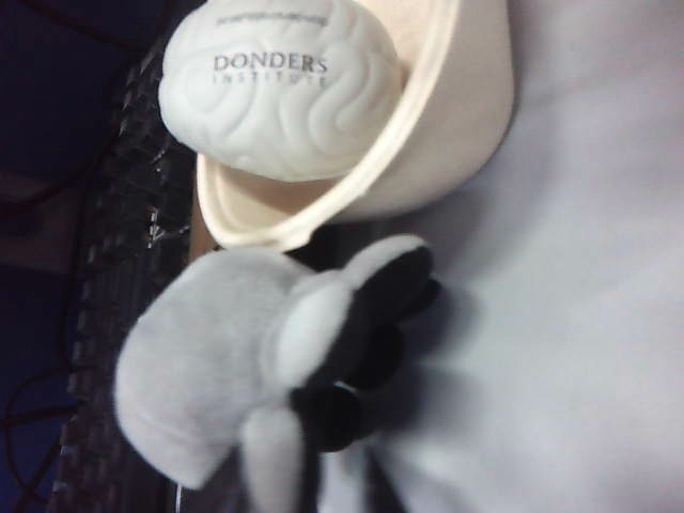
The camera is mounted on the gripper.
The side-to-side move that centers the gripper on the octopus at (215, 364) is two centimetres left.
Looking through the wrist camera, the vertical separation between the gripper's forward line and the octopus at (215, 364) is one centimetre up.
